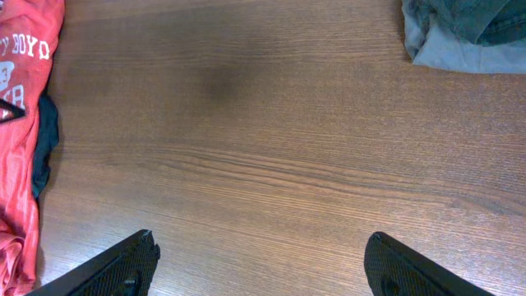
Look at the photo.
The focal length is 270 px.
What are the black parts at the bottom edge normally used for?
Gripping objects

how far should the hand go to the side and up or down to be in front of the grey folded garment at pixel column 460, row 53
(Unit: millimeters)
215 right / 45 up

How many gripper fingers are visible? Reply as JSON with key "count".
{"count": 2}

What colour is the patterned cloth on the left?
Pinkish red and white

